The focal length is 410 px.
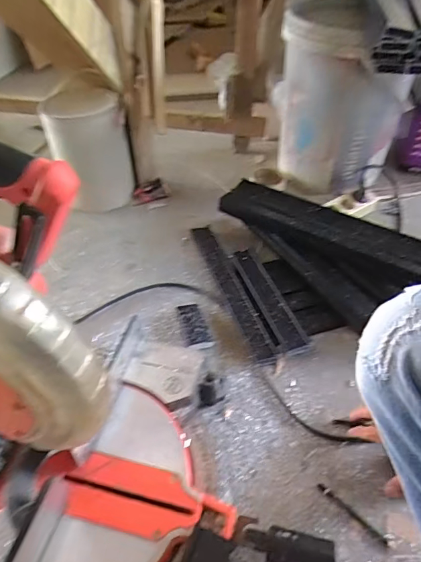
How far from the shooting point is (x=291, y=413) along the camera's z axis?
2.056 ft

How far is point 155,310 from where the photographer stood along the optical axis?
2.545ft

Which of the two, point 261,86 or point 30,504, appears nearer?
point 30,504

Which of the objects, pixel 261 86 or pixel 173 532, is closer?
pixel 173 532

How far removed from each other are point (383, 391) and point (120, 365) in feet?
1.225

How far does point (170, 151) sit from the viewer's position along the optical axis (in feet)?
3.877

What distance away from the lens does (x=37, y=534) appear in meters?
0.447

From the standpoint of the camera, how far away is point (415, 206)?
3.185 feet

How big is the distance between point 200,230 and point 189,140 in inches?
14.62

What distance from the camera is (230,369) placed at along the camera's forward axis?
2.237ft

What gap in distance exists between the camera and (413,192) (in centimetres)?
101.0

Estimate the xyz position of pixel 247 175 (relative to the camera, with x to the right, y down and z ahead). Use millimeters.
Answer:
(98, -282, 1098)

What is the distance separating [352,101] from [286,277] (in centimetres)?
39.6

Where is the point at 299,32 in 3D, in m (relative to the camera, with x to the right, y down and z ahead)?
(0.177, -0.494, 0.816)

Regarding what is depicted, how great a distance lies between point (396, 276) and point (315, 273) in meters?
0.140

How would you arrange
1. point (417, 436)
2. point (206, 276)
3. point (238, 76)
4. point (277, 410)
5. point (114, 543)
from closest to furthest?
1. point (417, 436)
2. point (114, 543)
3. point (277, 410)
4. point (206, 276)
5. point (238, 76)

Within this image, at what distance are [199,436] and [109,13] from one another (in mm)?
781

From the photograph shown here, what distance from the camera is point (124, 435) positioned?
1.741 ft

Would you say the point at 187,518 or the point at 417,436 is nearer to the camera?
the point at 417,436

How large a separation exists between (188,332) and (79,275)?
28.1 centimetres

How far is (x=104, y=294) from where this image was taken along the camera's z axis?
0.804 meters

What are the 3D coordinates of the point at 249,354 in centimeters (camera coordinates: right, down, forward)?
(6.4, 12.3, 68.6)

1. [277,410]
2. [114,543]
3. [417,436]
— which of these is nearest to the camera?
[417,436]
